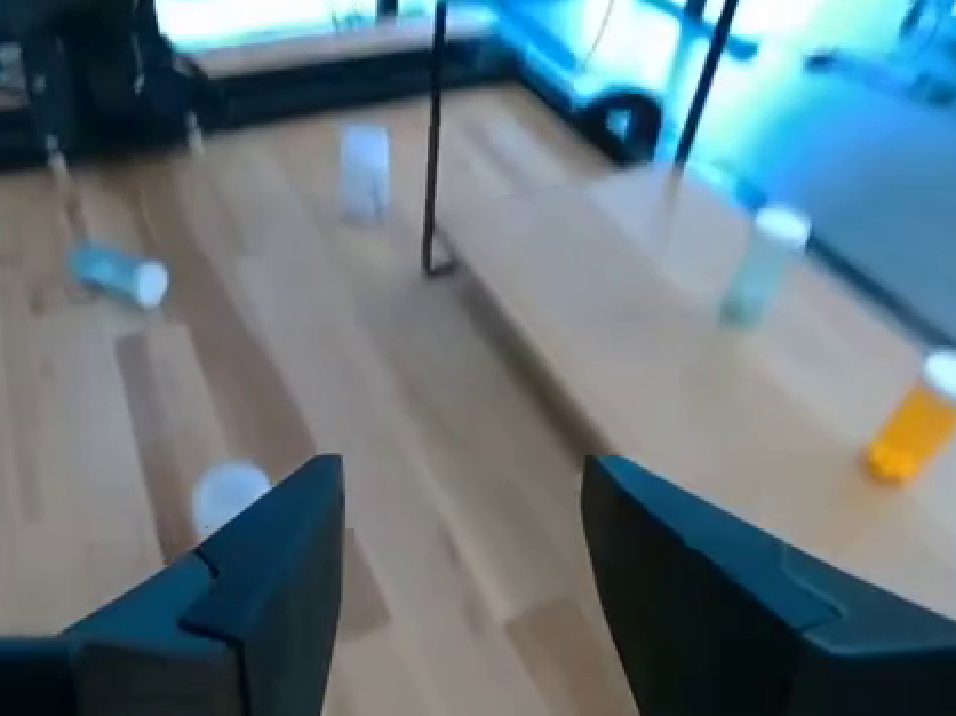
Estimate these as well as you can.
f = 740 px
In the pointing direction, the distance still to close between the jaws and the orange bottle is 17.6 centimeters.
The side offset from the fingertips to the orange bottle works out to 20.9 centimeters right.
